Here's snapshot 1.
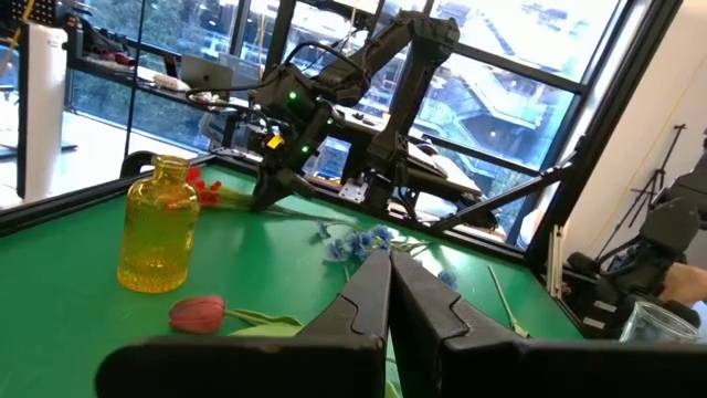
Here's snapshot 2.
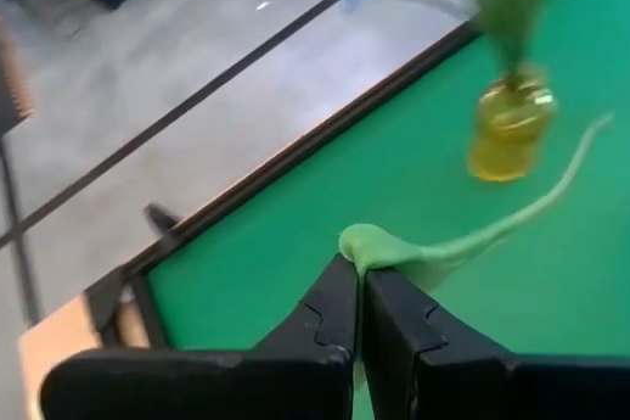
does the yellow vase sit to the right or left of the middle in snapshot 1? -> Left.
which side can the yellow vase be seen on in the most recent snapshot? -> Right.
